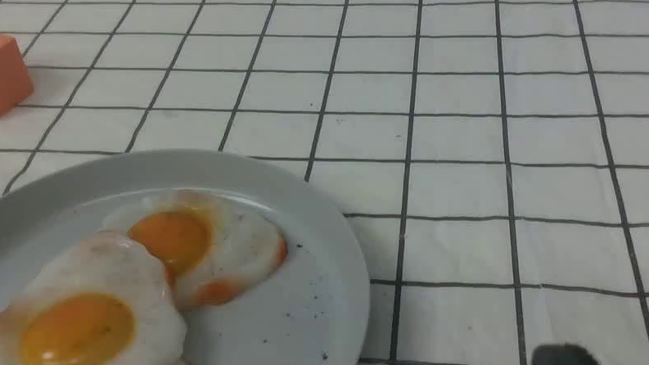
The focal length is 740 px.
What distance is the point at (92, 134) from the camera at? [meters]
0.40m.
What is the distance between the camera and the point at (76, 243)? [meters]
0.33m.
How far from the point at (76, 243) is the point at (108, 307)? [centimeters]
6cm.
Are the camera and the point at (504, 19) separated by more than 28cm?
Yep.
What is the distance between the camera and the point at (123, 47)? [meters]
0.46m.
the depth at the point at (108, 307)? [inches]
11in.
